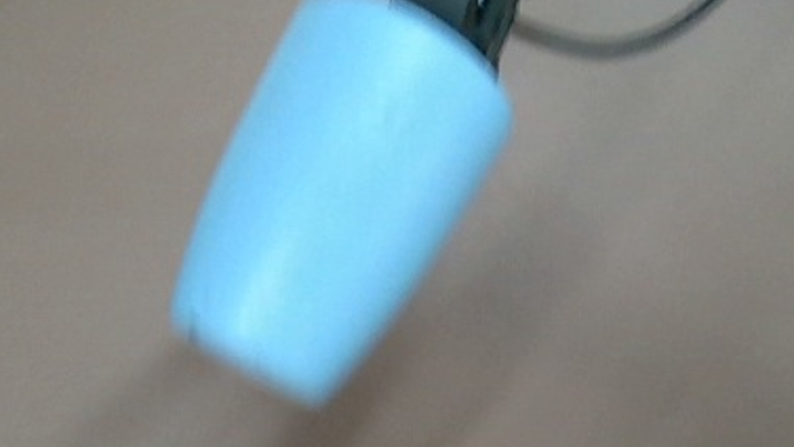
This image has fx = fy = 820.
(1) narrower than 20 cm, the light-blue tapered plastic tumbler? Yes or no?
Solution: Yes
(2) Give me a length estimate for the light-blue tapered plastic tumbler.
Solution: 14.7 cm
